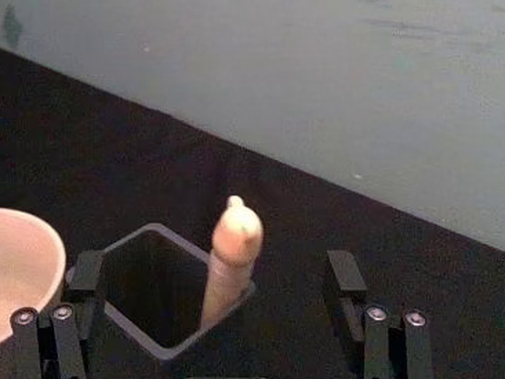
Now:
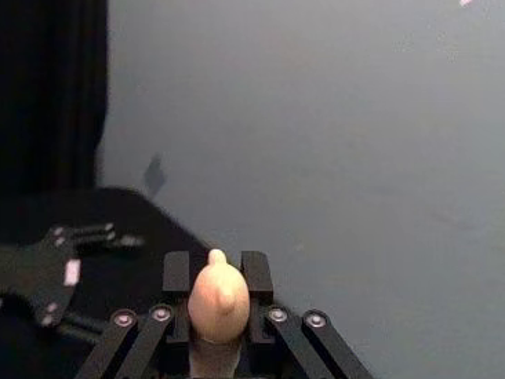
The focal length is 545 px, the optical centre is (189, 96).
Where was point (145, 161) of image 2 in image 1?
[0, 15]
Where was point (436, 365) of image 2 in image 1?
[259, 108]
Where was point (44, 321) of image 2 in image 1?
out of view
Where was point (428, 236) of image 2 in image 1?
[238, 2]
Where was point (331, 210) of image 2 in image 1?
[164, 5]
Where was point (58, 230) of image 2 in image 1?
out of view
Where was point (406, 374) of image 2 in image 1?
[240, 124]
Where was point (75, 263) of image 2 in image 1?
out of view
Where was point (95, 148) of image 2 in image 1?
out of view
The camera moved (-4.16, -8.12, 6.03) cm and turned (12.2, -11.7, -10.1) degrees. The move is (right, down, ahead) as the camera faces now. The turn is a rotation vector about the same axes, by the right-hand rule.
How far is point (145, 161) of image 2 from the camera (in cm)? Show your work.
Match in image 1: (0, 15)
Lens distortion: small
With the camera's turn undone = (0, 15) rotated by (-12.2, 11.7, 10.1) degrees = (125, 112)
Disparity in y = 112 - 161 = -49 px
Pixels from centre = 112 - 96 = 16 px
Depth = (focal length · move down - pixels from centre · move ahead) / disparity = (545 · (-8.12) - 16 · 6.03) / (-49) = (-4425.4 - 96.48) / (-49) = -4521.88 / (-49) = 92.3 cm
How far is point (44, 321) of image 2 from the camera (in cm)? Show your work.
Match in image 1: out of view, so can't triangulate
Estimated depth ≈ 35.9 cm
